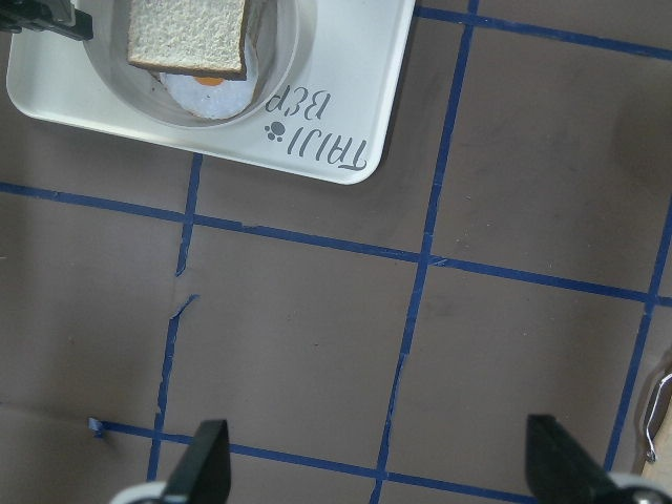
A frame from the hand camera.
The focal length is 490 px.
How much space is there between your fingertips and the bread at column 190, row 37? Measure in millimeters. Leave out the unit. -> 384
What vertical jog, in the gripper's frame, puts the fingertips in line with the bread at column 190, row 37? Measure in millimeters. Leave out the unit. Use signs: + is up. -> 220
